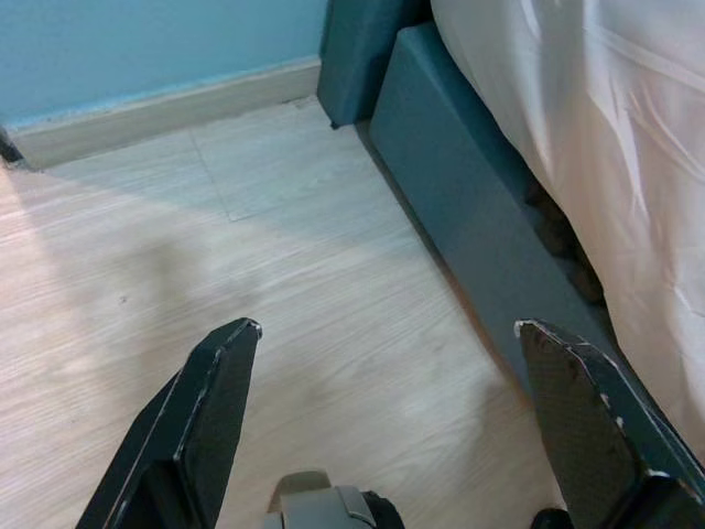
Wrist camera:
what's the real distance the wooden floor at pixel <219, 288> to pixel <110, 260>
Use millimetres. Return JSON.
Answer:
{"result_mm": 149}
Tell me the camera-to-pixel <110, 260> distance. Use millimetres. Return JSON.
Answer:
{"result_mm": 609}
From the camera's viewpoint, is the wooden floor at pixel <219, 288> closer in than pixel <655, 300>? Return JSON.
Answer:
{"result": false}
